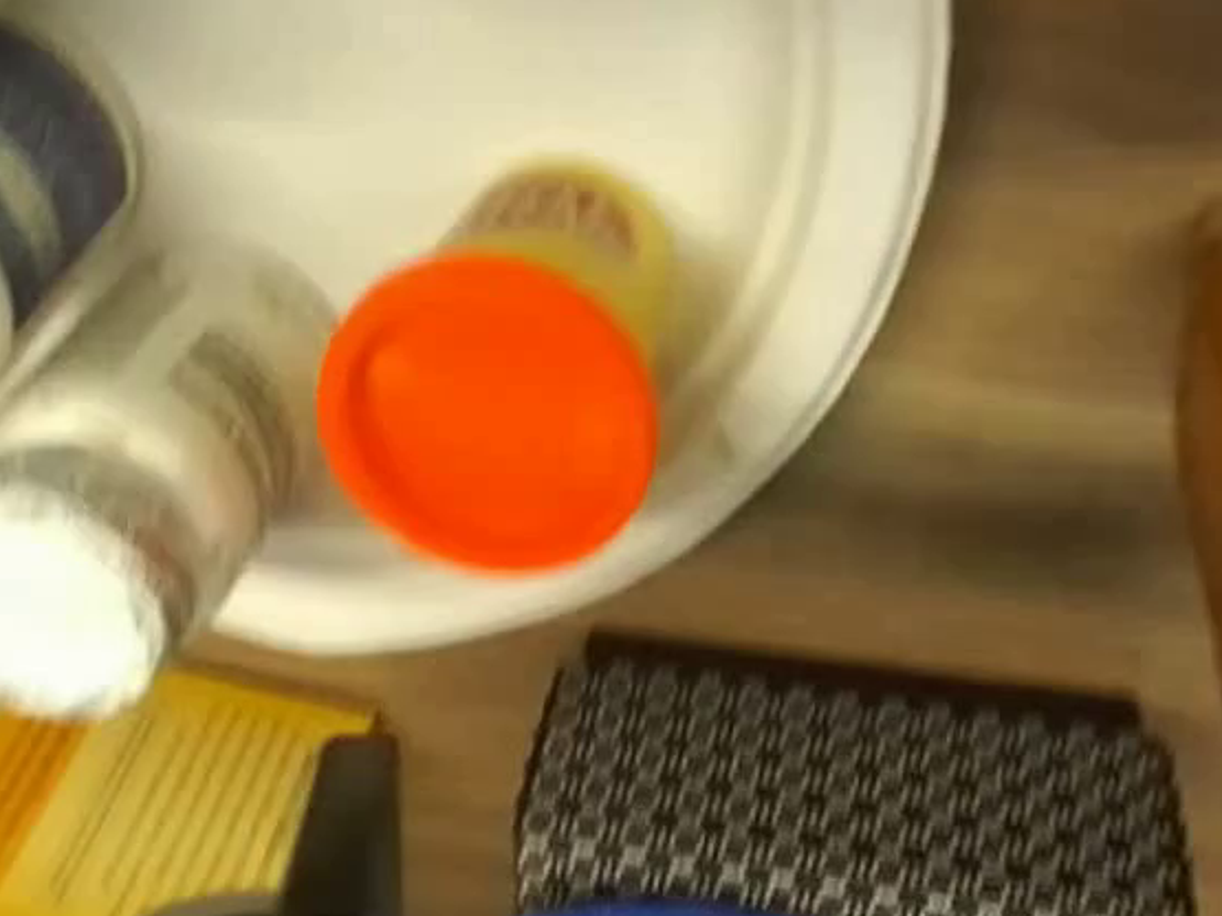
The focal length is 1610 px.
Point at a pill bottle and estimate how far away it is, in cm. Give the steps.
Position in the image: (89, 536)
Edges: (5, 390), (249, 555)
Apparent size = √((249 - 5)² + (555 - 390)²) = 295 px
Physical size ≈ 4.4 cm
Distance from the camera = focal length × physical size / apparent size = 1610 × 4.4 / 295 = 24.0 cm
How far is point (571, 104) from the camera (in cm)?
26.3
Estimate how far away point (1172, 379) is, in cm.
27.1
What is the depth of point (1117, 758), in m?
0.292
